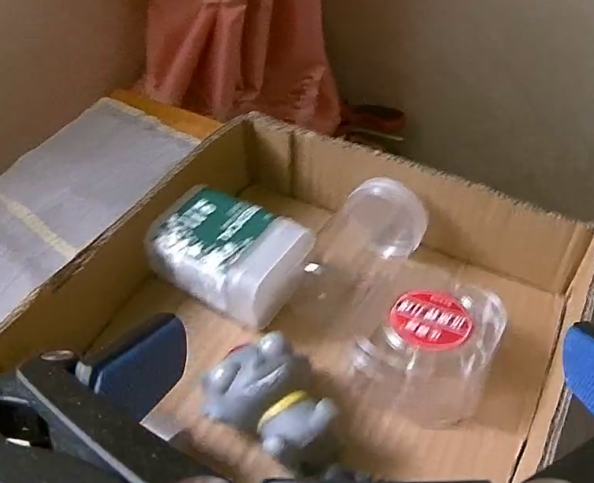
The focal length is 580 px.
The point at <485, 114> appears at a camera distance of 89.9cm.
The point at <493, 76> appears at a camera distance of 84.7cm.
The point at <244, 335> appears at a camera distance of 33.4cm.
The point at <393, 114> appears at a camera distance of 97.2cm.
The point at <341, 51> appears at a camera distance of 97.1cm.
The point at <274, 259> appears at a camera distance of 32.3cm.
